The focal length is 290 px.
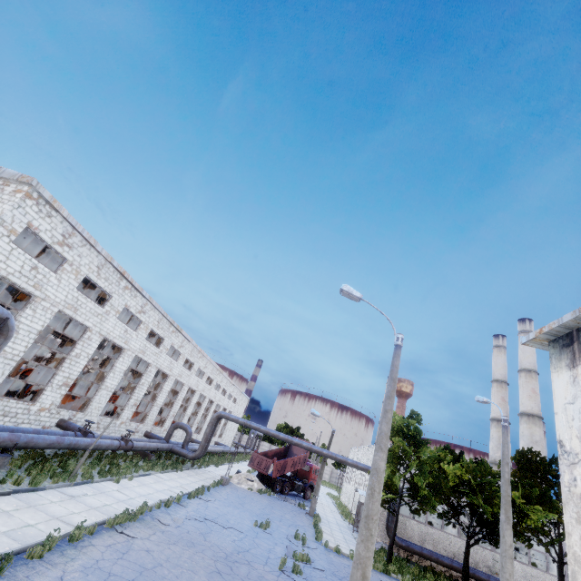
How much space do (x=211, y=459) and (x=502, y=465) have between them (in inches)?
1189

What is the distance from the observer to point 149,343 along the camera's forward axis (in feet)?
86.7

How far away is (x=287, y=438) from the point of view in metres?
26.3

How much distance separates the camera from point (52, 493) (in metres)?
11.4

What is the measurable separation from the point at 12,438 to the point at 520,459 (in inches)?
1219

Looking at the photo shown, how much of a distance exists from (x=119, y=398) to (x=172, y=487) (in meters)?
34.3

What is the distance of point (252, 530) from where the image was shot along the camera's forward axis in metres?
16.1

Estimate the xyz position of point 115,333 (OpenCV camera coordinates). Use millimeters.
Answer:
(-13281, 3277, 22078)

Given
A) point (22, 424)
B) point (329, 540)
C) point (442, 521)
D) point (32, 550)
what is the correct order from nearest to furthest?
point (32, 550), point (22, 424), point (329, 540), point (442, 521)

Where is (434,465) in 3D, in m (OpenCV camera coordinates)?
(10.56, 12.82, 21.31)

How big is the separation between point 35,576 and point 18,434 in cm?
773

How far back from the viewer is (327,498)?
4312 centimetres

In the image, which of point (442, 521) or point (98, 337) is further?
point (442, 521)

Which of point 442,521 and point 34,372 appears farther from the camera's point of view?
point 34,372

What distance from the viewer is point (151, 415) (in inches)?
1178

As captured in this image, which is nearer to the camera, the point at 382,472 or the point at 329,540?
the point at 382,472

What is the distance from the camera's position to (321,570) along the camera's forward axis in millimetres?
13992

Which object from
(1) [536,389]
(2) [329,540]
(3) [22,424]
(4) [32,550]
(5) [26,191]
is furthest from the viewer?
(1) [536,389]

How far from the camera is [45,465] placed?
1362 centimetres

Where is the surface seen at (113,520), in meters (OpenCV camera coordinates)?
(-6.44, 8.36, 10.55)

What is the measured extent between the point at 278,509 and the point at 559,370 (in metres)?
23.4

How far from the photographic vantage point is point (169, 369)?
31.0 metres

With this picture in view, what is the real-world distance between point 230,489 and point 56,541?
722 inches
